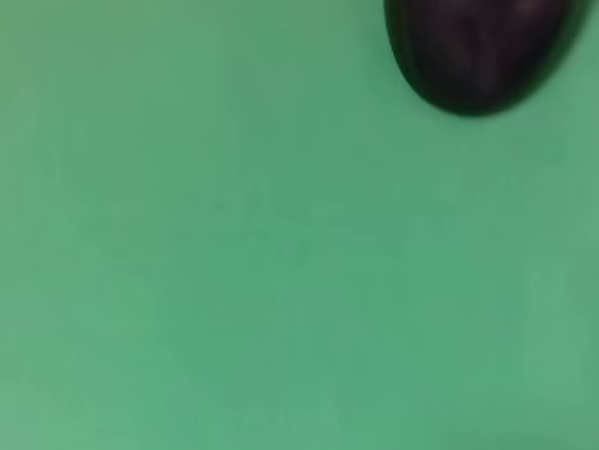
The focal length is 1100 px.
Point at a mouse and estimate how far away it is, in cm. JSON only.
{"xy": [477, 17], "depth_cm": 29.8}
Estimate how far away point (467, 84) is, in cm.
30.9
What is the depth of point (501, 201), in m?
0.33
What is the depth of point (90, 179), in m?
0.32
